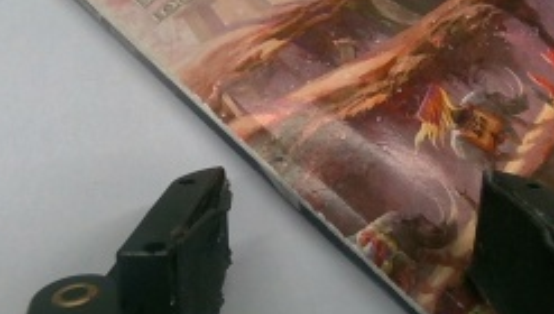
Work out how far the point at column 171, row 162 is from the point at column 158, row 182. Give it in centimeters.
Approx. 0.7 cm
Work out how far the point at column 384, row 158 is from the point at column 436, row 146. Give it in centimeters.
Approx. 1.5 cm
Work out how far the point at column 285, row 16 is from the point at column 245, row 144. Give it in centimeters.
Approx. 4.5 cm
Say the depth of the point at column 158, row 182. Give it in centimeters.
Approx. 12.4 cm
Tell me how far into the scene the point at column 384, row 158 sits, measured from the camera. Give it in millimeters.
Approx. 124 mm
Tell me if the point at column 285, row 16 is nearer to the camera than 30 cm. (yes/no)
Yes
